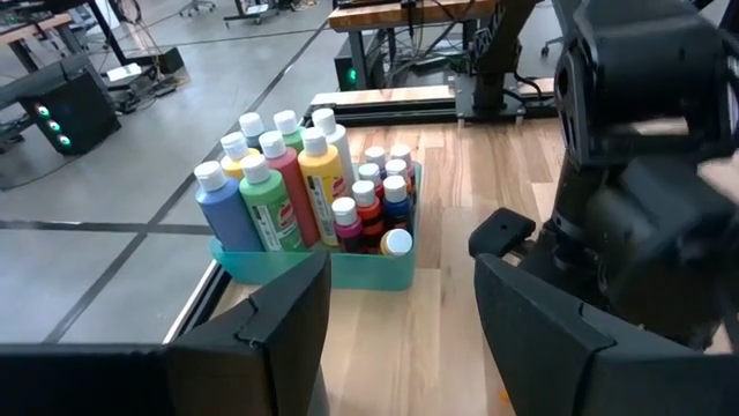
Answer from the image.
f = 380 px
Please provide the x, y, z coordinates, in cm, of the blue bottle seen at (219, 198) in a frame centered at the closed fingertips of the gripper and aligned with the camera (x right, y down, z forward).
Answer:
(-17.5, -3.3, 29.5)
